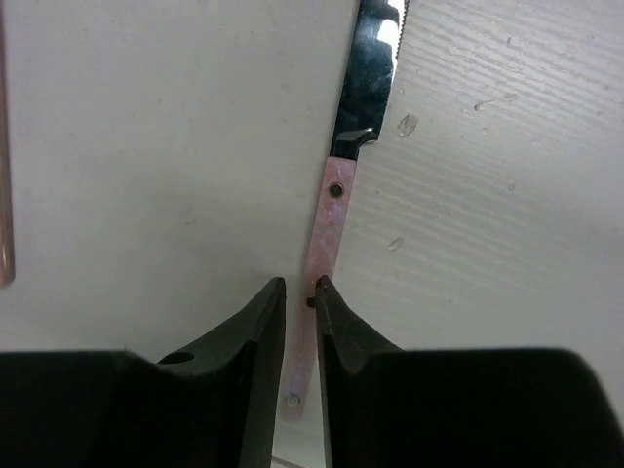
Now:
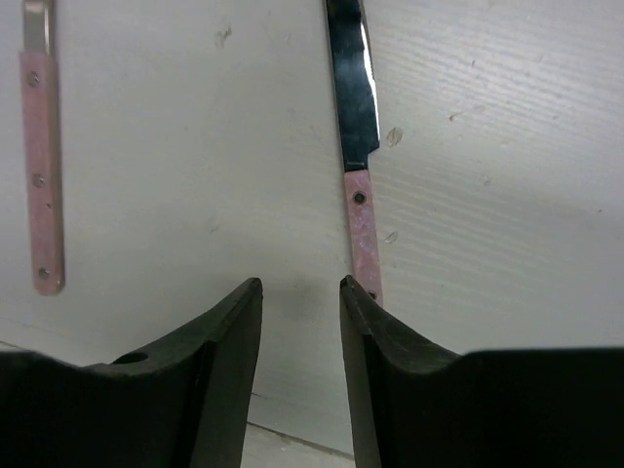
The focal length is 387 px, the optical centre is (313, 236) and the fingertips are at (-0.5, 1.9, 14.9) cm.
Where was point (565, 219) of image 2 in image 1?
[597, 235]
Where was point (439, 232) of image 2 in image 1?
[451, 241]
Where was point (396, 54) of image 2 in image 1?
[417, 24]
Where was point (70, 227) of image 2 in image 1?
[21, 208]
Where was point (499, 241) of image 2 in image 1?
[520, 255]
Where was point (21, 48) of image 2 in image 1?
out of view
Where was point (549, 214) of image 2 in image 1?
[580, 227]
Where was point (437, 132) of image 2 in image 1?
[458, 122]
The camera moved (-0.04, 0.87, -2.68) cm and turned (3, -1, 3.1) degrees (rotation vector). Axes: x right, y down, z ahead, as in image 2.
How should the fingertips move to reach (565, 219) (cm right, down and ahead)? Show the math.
Same point in image 1: (597, 235)
Lens distortion: small
Without the rotation = (597, 235) rotated by (-3, 1, -3.1) degrees = (608, 240)
Shift in x = 608 - 565 = 43 px
Pixels from centre = 608 - 313 = 295 px
Depth = (focal length * move right - pixels from centre * move ahead) / shift = (387 * (-0.04) - 295 * (-2.68)) / 43 = (-15.48 - (-790.6)) / 43 = 775.12 / 43 = 18.0 cm
Right of the camera = (x - centre x) * depth / focal length = (565 - 313) * 18.0 / 387 = 11.7 cm
Down from the camera = (y - centre y) * depth / focal length = (219 - 236) * 18.0 / 387 = -0.8 cm
From the fingertips = (right, down, depth) - fingertips = (11.7, -0.8, 18.0) - (-0.5, 1.9, 14.9) = (12.2, -2.7, 3.1) cm
Between the fingers? no
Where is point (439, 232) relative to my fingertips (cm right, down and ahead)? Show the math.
Same point in image 1: (451, 241)
Lens distortion: small
Without the rotation = (451, 241) rotated by (-3, 1, -3.1) degrees = (460, 254)
Shift in y = 254 - 232 = 22 px
Pixels from centre = 254 - 236 = 18 px
Depth = (focal length * move down - pixels from centre * move ahead) / shift = (387 * 0.87 - 18 * (-2.68)) / 22 = (336.69 - (-48.24)) / 22 = 384.93 / 22 = 17.5 cm
Right of the camera = (x - centre x) * depth / focal length = (439 - 313) * 17.5 / 387 = 5.7 cm
Down from the camera = (y - centre y) * depth / focal length = (232 - 236) * 17.5 / 387 = -0.2 cm
From the fingertips = (right, down, depth) - fingertips = (5.7, -0.2, 17.5) - (-0.5, 1.9, 14.9) = (6.2, -2.1, 2.6) cm
Between the fingers? no
